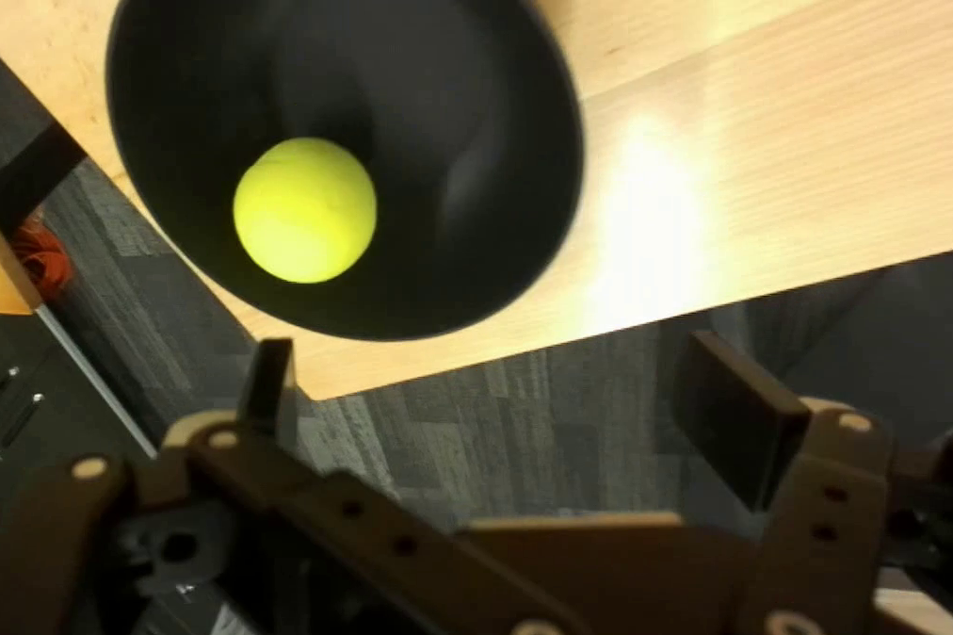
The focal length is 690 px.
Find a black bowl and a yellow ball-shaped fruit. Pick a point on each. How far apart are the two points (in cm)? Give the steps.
Black bowl: at (463, 254), depth ≈ 29.0 cm
Yellow ball-shaped fruit: at (304, 211), depth ≈ 26.8 cm
Difference in the image plane ≈ 6.6 cm
Depth difference = 29.0 - 26.8 = 2.2 cm
Distance = √(difference in the image plane² + depth difference²) = √(6.6² + 2.2²) = 7.0 cm
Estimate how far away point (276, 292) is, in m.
0.303
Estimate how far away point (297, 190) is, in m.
0.267
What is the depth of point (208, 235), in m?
0.294
